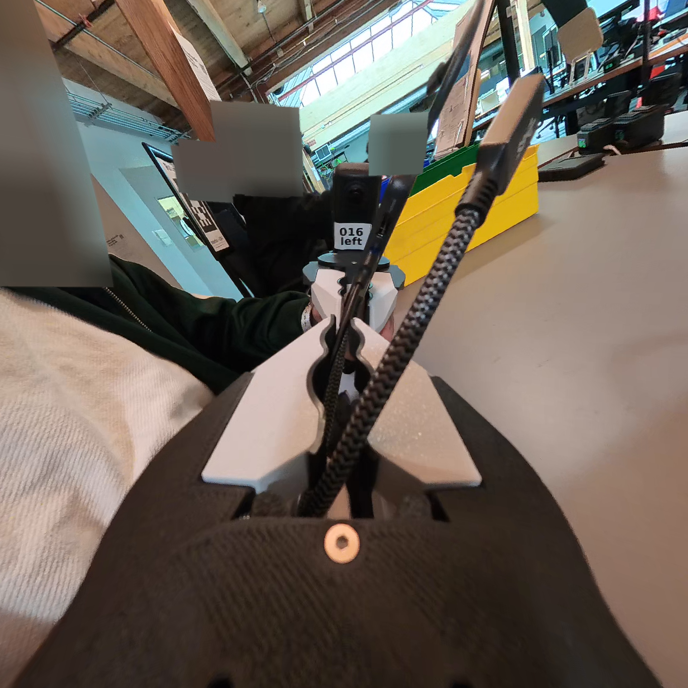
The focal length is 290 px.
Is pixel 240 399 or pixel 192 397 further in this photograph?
pixel 192 397

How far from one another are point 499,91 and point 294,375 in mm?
6536

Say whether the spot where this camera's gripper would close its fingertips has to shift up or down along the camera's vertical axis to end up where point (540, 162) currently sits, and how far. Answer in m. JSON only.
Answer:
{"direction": "up", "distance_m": 0.467}

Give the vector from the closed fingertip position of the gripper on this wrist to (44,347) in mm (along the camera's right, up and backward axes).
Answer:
(-210, -17, -50)

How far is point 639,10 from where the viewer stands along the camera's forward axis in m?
3.917

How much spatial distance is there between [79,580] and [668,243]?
52.9 cm

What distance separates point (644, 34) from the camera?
1.464 meters

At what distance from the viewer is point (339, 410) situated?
31.0cm

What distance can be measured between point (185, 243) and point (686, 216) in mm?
5148

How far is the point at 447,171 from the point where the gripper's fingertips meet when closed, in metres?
0.939

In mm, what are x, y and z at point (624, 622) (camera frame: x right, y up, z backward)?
(114, -113, -117)

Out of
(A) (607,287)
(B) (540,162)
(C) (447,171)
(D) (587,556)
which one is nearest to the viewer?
(D) (587,556)

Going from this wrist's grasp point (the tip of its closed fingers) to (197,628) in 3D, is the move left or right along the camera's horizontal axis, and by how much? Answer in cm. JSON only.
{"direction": "left", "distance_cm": 2.1}

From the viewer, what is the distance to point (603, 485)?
157 mm

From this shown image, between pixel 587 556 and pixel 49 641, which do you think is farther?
pixel 587 556

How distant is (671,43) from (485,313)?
2.519 m

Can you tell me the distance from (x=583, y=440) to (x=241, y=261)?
1.073m

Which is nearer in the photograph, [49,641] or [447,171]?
[49,641]

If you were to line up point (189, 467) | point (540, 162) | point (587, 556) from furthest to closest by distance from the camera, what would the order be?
point (540, 162), point (587, 556), point (189, 467)

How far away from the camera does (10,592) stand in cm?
13.4

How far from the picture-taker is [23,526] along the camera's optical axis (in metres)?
0.145

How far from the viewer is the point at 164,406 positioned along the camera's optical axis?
9.29 inches

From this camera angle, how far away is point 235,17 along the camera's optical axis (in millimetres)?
4030

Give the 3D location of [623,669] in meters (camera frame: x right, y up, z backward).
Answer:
(0.039, -0.045, -0.040)

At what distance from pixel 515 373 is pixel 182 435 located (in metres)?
0.253

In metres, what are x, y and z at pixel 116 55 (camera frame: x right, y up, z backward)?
(-2.782, 3.542, -3.538)

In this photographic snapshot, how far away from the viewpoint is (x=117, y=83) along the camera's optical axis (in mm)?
3992
